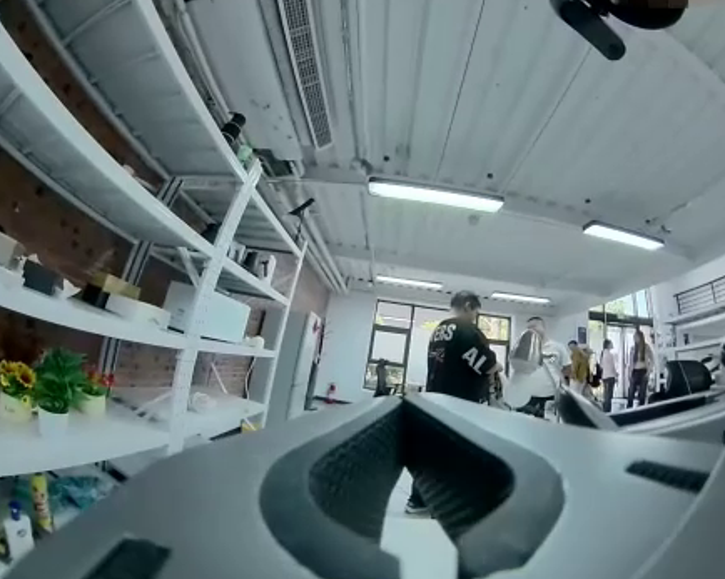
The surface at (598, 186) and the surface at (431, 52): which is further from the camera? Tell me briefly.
The surface at (598, 186), I'd say.
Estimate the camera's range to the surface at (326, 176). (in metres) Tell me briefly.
Roughly 2.54 m from the viewpoint.
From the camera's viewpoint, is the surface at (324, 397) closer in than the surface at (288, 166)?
No
